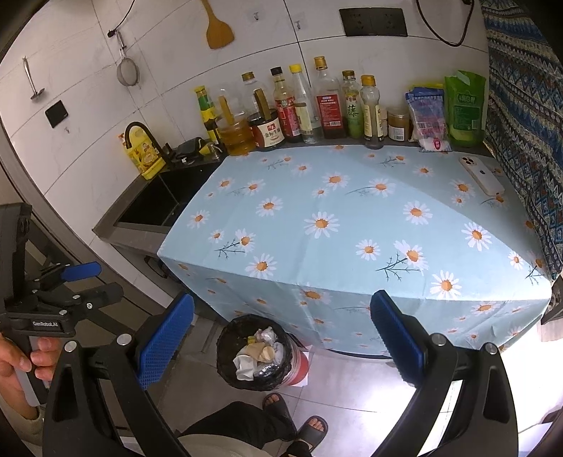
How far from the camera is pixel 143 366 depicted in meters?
0.059

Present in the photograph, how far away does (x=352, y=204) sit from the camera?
410 mm

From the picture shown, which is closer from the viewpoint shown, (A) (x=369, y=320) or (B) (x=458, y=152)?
(A) (x=369, y=320)

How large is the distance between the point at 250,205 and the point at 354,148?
0.317 m

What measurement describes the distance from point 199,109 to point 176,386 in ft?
4.882

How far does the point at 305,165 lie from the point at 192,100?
1.780 feet

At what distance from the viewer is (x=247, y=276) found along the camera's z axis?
0.371 m

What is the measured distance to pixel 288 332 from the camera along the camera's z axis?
622 mm

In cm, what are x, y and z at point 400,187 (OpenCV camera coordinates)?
(24.9, -8.7, 40.6)

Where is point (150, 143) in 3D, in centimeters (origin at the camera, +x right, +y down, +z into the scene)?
(-58.8, -38.5, 80.6)

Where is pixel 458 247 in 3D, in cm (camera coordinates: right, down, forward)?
(29.6, 2.9, 27.9)

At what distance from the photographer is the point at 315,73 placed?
0.513 meters

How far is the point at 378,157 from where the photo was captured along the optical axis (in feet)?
1.625

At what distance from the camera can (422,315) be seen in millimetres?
283

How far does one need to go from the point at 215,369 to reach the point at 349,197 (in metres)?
1.171

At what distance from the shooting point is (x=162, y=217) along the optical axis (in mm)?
909

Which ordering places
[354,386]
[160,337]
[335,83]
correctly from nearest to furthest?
[160,337] → [335,83] → [354,386]

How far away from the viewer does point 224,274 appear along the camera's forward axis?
40.1cm

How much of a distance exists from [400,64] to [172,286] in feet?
4.313

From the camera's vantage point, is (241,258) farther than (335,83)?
No

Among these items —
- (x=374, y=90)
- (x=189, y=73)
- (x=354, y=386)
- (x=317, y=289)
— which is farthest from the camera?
(x=354, y=386)

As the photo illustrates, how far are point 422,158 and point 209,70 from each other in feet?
2.345

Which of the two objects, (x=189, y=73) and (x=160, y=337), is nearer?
(x=160, y=337)
